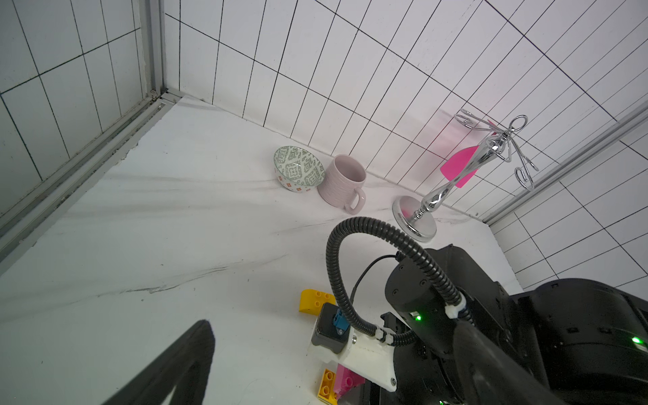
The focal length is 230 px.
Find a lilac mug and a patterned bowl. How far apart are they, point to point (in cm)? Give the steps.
Lilac mug: pixel (345, 179), depth: about 49.6 cm
Patterned bowl: pixel (298, 166), depth: about 52.9 cm
Gap across the image: about 11.3 cm
Depth gap = 52.9 - 49.6 = 3.3 cm
Distance = sqrt(gap across the image^2 + depth gap^2) = sqrt(11.3^2 + 3.3^2) = 11.8 cm
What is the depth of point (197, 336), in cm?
8.4
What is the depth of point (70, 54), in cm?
33.3
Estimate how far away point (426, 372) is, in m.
0.201
